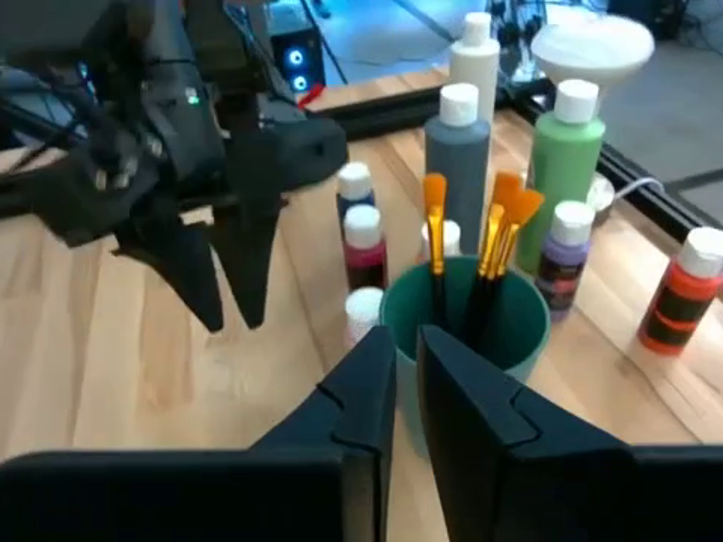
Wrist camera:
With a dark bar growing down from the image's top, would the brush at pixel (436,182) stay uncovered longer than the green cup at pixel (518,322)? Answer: no
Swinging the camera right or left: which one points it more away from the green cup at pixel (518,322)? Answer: left
